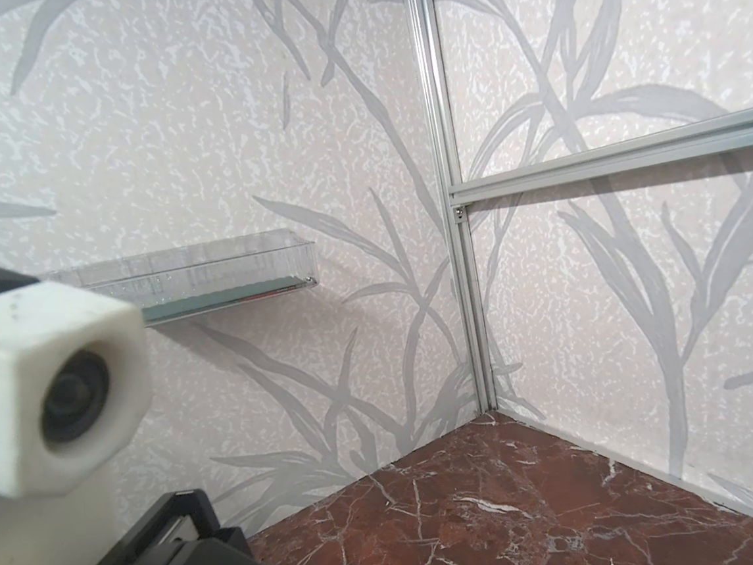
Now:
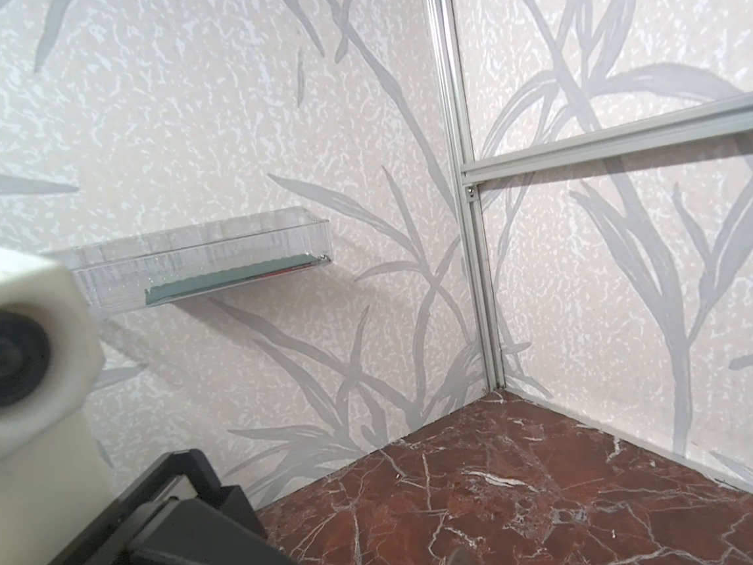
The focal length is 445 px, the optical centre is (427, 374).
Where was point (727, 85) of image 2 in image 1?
[712, 105]
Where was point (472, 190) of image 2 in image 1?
[460, 211]
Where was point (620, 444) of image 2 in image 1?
[615, 467]
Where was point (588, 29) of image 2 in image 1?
[573, 52]
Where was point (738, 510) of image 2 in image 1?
[739, 535]
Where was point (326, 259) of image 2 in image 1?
[312, 281]
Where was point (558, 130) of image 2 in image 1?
[545, 151]
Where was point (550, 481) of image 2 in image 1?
[545, 506]
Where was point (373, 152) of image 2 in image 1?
[360, 174]
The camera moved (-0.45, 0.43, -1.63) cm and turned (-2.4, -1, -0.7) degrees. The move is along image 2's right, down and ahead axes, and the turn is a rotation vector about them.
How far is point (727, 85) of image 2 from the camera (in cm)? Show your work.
In image 1: (712, 105)
Lens distortion: small, but non-square pixels can throw off triangulation
Depth by eye ≈ 44.7 cm
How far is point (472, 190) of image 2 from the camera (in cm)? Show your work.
In image 1: (460, 211)
Lens distortion: small, but non-square pixels can throw off triangulation
Depth by eye ≈ 81.4 cm
